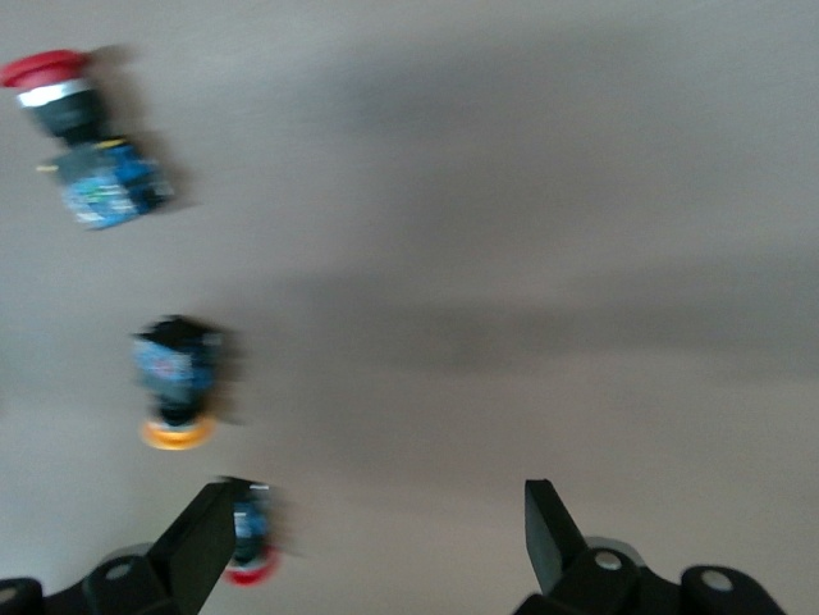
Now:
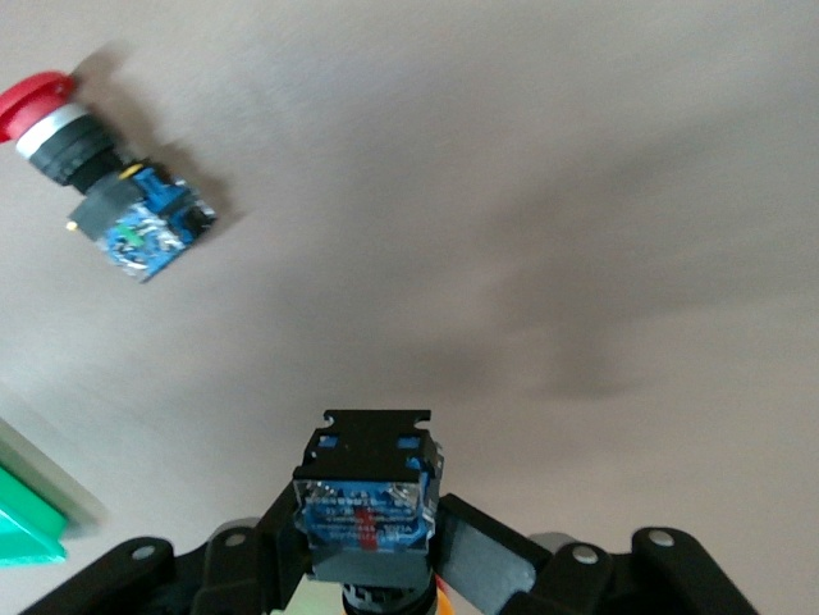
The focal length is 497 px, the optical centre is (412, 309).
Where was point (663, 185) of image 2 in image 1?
[505, 287]
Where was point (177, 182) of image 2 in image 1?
[148, 162]
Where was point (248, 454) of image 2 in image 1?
[148, 398]
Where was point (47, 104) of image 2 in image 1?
[61, 74]
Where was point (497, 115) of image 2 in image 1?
[399, 198]
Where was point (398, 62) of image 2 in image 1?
[337, 135]
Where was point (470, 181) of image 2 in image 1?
[371, 238]
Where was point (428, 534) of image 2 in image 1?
on the gripper
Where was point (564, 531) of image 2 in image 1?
[392, 540]
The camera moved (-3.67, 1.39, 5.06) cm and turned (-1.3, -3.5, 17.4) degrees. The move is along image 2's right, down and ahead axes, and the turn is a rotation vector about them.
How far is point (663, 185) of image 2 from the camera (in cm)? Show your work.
Same point in image 1: (505, 287)
Lens distortion: small
Corrected for the turn = (505, 287) rotated by (1.3, 3.5, -17.4) degrees = (524, 244)
Disparity in x = 524 - 663 = -139 px
Pixels from centre = 524 - 412 = 112 px
Depth = (focal length * move right - pixels from centre * move ahead) / disparity = (497 * (-3.67) - 112 * 5.06) / (-139) = (-1823.99 - 566.72) / (-139) = -2390.71 / (-139) = 17.2 cm
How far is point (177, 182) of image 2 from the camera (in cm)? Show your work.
Same point in image 1: (148, 162)
Lens distortion: small
Corrected for the turn = (148, 162) rotated by (1.3, 3.5, -17.4) degrees = (152, 234)
Disparity in y = 234 - 182 = 52 px
Pixels from centre = 234 - 309 = -75 px
Depth = (focal length * move down - pixels from centre * move ahead) / disparity = (497 * 1.39 - (-75) * 5.06) / 52 = (690.83 - (-379.5)) / 52 = 1070.33 / 52 = 20.6 cm
